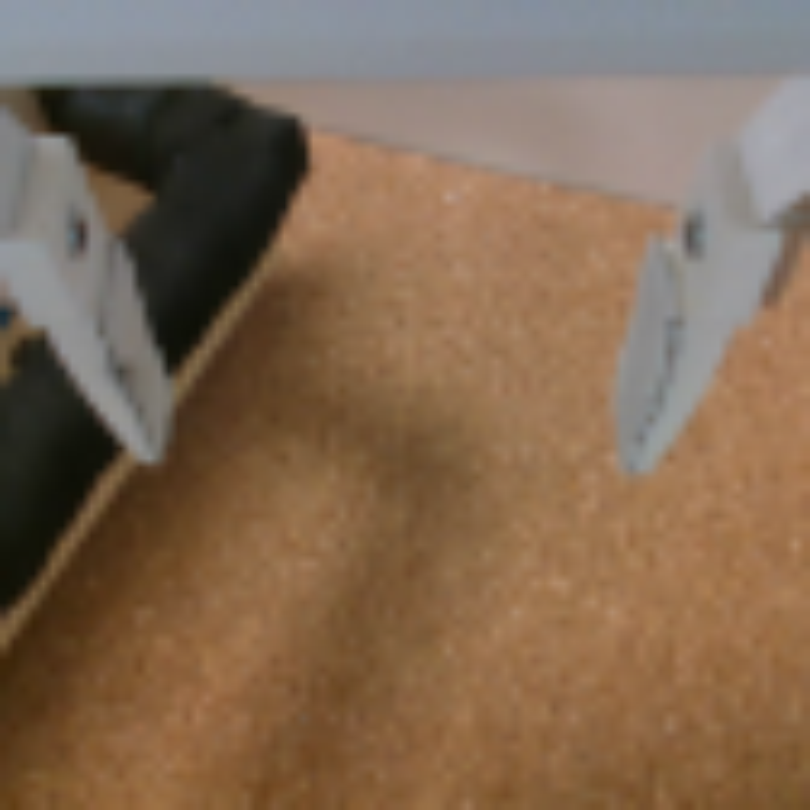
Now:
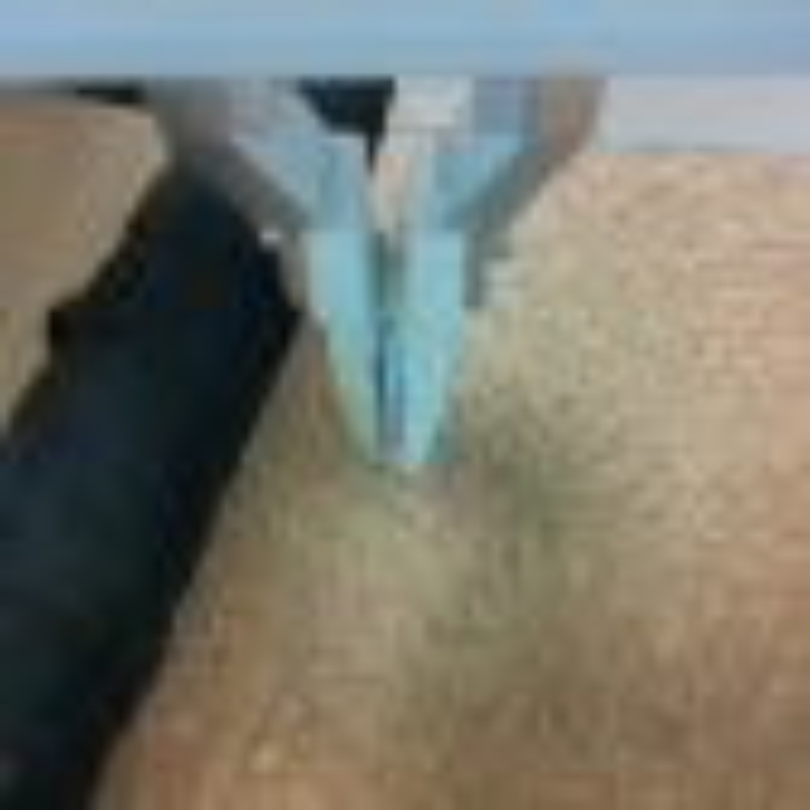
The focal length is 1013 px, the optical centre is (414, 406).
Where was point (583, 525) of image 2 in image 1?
[413, 486]
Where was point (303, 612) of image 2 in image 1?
[193, 521]
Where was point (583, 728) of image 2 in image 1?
[370, 632]
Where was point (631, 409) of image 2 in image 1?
[475, 402]
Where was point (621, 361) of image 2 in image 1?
[480, 362]
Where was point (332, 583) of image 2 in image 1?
[219, 503]
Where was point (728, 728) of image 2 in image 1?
[470, 647]
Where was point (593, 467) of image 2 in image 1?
[433, 443]
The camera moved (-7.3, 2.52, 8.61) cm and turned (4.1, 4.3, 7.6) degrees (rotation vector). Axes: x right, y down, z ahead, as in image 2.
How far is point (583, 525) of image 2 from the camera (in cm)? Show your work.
Match in image 1: (413, 486)
Lens distortion: small
Without the rotation = (413, 486) rotated by (-4.1, -4.3, -7.6) degrees = (352, 564)
Parallax in x = 352 - 583 = -231 px
Pixels from centre = 352 - 414 = -62 px
Depth = (focal length · move right - pixels from centre · move ahead) / parallax = (1013 · (-7.3) - (-62) · 8.61) / (-231) = (-7394.9 - (-533.82)) / (-231) = -6861.08 / (-231) = 29.7 cm
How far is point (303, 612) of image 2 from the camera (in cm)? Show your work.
Match in image 1: (193, 521)
Lens distortion: small
Without the rotation = (193, 521) rotated by (-4.1, -4.3, -7.6) degrees = (132, 632)
Parallax in x = 132 - 303 = -171 px
Pixels from centre = 132 - 414 = -282 px
Depth = (focal length · move right - pixels from centre · move ahead) / parallax = (1013 · (-7.3) - (-282) · 8.61) / (-171) = (-7394.9 - (-2428.02)) / (-171) = -4966.88 / (-171) = 29.0 cm
